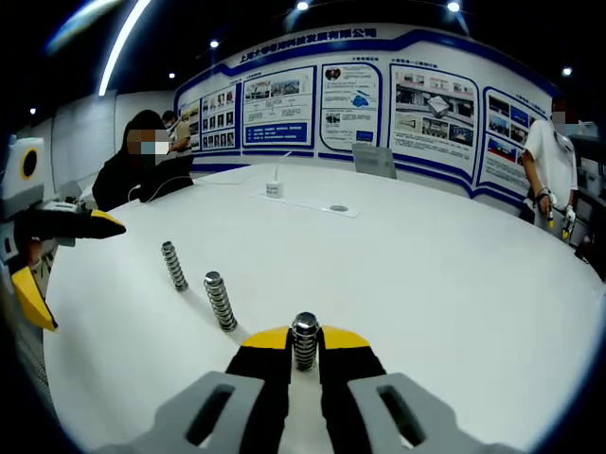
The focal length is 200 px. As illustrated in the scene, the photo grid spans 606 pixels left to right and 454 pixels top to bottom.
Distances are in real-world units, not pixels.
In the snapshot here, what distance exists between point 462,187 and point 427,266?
6.513 ft

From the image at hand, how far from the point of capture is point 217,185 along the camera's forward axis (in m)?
0.632

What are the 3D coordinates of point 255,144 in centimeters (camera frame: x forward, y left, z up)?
(258.8, 73.6, 128.9)

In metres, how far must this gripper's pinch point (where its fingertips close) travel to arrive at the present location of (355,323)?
0.059

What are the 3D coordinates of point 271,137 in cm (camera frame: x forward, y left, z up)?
(241.5, 47.1, 129.0)

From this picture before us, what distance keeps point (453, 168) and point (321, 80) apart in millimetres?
1713

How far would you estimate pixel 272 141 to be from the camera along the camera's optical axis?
2440mm

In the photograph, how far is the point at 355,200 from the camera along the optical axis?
20.03 inches

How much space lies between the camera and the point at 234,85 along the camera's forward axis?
90.34 inches

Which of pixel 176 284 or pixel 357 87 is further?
pixel 357 87

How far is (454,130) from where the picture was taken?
1.339 meters

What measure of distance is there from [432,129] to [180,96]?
188.32 inches

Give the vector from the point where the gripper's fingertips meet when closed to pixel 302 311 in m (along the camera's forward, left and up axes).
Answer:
(0.052, 0.008, -0.012)

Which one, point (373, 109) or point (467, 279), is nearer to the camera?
point (467, 279)

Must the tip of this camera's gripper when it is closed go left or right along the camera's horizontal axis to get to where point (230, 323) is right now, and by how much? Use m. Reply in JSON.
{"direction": "left", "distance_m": 0.068}

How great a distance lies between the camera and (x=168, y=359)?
109mm

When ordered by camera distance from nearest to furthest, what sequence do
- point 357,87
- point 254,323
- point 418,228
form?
1. point 254,323
2. point 418,228
3. point 357,87

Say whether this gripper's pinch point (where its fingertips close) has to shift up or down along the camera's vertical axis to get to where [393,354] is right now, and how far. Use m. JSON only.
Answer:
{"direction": "down", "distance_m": 0.037}

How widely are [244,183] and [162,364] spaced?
617 millimetres

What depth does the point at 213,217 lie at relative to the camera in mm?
378

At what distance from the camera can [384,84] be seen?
148.4cm

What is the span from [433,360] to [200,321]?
0.211m

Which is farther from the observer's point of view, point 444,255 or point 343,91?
point 343,91

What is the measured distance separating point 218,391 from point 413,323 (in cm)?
17.9

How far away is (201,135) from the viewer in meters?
3.065

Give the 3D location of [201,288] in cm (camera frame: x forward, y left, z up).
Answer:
(19.3, 11.7, -6.1)

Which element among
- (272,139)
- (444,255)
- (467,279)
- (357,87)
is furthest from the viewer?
(272,139)
